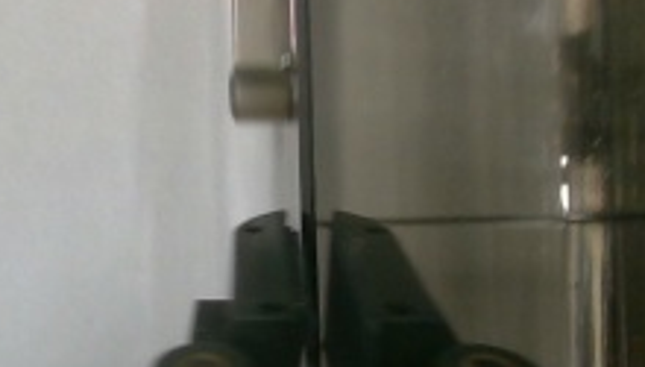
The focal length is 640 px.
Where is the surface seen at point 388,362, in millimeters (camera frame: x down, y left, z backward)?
(22, -8, -78)

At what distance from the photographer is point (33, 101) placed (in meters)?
0.141

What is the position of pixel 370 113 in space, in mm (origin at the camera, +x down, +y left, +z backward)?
(-17, -11, -160)

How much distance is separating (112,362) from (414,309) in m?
0.087

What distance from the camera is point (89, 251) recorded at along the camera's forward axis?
14.1cm

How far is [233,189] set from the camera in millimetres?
150

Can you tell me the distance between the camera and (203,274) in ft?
0.481

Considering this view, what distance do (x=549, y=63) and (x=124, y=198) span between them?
111 mm

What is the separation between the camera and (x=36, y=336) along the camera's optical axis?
5.37 inches

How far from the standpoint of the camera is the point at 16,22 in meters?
0.141

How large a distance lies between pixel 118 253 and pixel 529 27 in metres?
0.116

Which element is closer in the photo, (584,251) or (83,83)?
(83,83)

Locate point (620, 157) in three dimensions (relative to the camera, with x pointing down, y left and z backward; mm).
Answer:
(-6, -74, -171)

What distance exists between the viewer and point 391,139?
16.0 centimetres

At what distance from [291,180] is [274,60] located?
0.063m

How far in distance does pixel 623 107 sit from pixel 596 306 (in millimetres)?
51

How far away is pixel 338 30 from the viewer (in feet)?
0.523

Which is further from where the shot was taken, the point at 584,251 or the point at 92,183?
the point at 584,251

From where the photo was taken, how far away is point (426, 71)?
164mm

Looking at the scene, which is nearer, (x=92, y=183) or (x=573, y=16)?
(x=92, y=183)

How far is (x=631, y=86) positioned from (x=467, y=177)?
4.8cm
